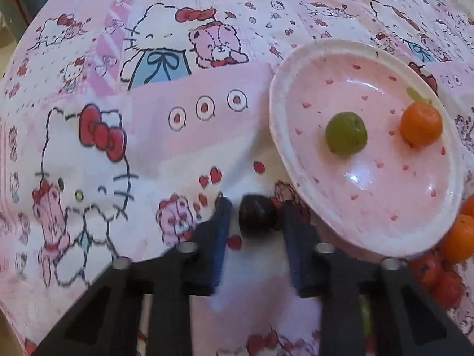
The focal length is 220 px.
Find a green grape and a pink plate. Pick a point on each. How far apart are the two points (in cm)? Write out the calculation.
Green grape: at (346, 133), depth ≈ 14.6 cm
Pink plate: at (361, 227), depth ≈ 12.7 cm
Offset across the image ≈ 6.3 cm
Depth offset = 14.6 − 12.7 = 1.9 cm
Straight-line distance = √(offset across the image² + depth offset²) = √(6.3² + 1.9²) = 6.6 cm
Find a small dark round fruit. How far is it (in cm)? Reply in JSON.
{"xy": [258, 213], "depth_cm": 11.1}
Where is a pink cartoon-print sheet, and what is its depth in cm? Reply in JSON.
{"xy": [144, 133], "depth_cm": 14.1}
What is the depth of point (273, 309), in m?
0.101
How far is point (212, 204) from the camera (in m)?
0.132
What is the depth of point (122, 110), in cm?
14.0
